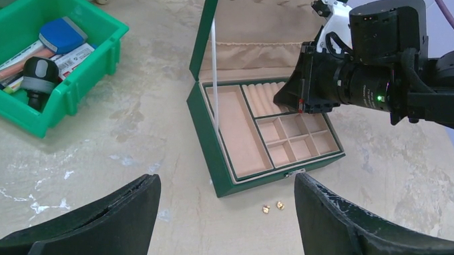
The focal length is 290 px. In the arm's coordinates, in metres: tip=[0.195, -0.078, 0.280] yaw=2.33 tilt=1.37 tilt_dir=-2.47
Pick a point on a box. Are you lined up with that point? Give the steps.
Box: pixel (2, 35)
Spot straight below the gripper: (152, 247)
Error right in the picture: about -0.224 m
Error up in the picture: about 0.226 m
Picture right, in the arm's axes = (cos(yaw), sin(yaw)) = (cos(2.33), sin(2.33)) = (-0.688, 0.725)
Picture up, in the arm's axes = (-sin(yaw), cos(yaw)) = (-0.725, -0.688)
Move = error right * picture right + error up * picture up = -0.224 * (-0.688, 0.725) + 0.226 * (-0.725, -0.688) = (-0.010, -0.318) m
New position = tip + move = (0.195, -0.078) + (-0.010, -0.318) = (0.185, -0.396) m
Length of the move = sqrt((-0.010)^2 + (-0.318)^2) = 0.318 m
Lined up (within 0.02 m)? 0.318 >= 0.02, so no
